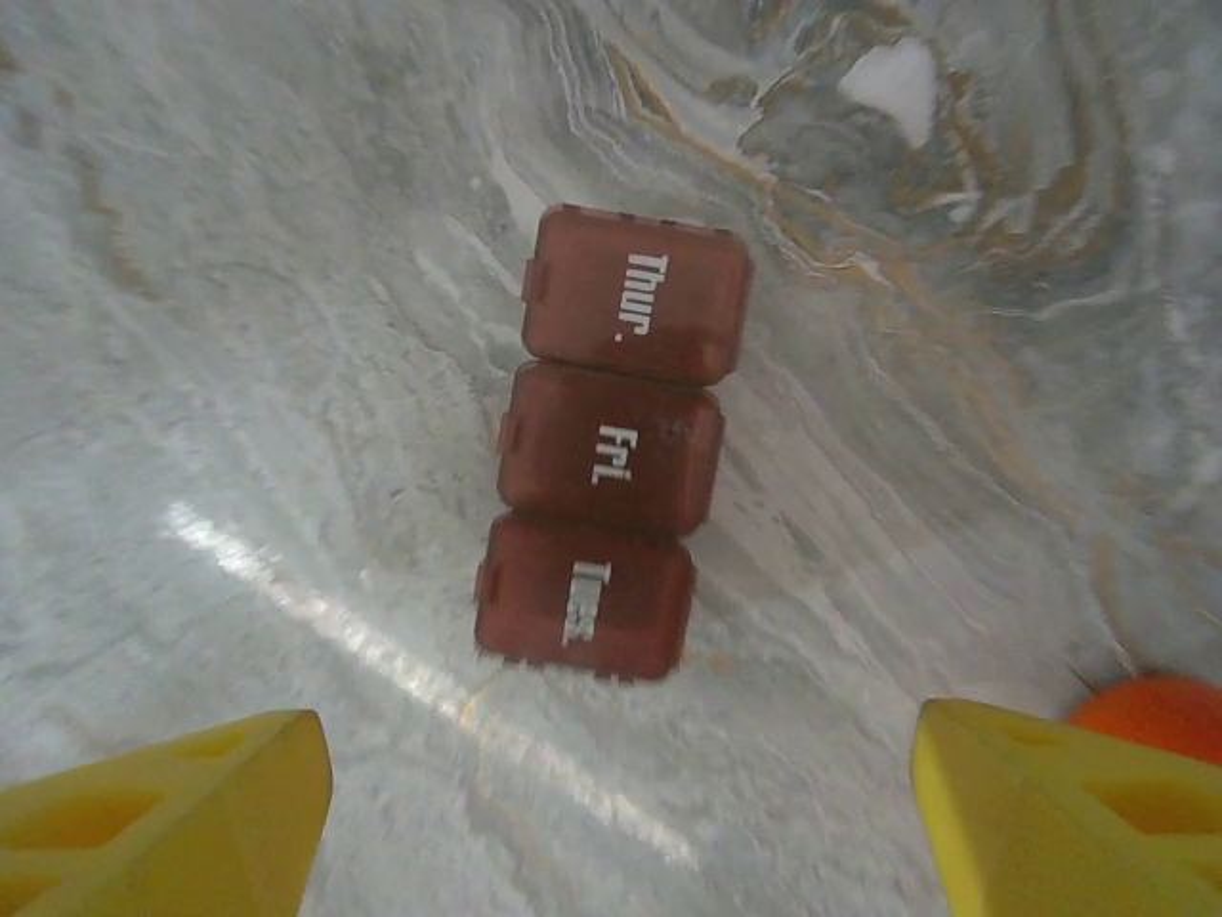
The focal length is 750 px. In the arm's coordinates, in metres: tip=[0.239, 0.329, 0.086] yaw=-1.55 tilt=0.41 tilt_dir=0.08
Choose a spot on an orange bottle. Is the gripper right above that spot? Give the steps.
Orange bottle: at (1156, 717)
Spot straight below the gripper: (626, 639)
Error right in the image: about 0.106 m
Error up in the image: about -0.020 m
Image right, in the arm's axes = (cos(yaw), sin(yaw)) = (cos(-1.55), sin(-1.55)) = (0.021, -1.000)
Image up, in the arm's axes = (-sin(yaw), cos(yaw)) = (1.000, 0.021)
Move = error right * image right + error up * image up = 0.106 * (0.021, -1.000) + (-0.020) * (1.000, 0.021) = (-0.018, -0.106) m
Target = tip + move = (0.239, 0.329) + (-0.018, -0.106) = (0.221, 0.223) m
Distance to move = sqrt((-0.018)^2 + (-0.106)^2) = 0.108 m
Lined up (within 0.02 m)? 0.108 >= 0.02, so no
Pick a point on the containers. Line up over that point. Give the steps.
Containers: at (608, 493)
Spot straight below the gripper: (626, 639)
Error right in the image: about -0.002 m
Error up in the image: about 0.028 m
Image right, in the arm's axes = (cos(yaw), sin(yaw)) = (cos(-1.55), sin(-1.55)) = (0.021, -1.000)
Image up, in the arm's axes = (-sin(yaw), cos(yaw)) = (1.000, 0.021)
Move = error right * image right + error up * image up = -0.002 * (0.021, -1.000) + 0.028 * (1.000, 0.021) = (0.028, 0.003) m
Target = tip + move = (0.239, 0.329) + (0.028, 0.003) = (0.267, 0.332) m
Distance to move = sqrt(0.028^2 + 0.003^2) = 0.028 m
Lined up before the move (within 0.02 m)? 0.028 >= 0.02, so no
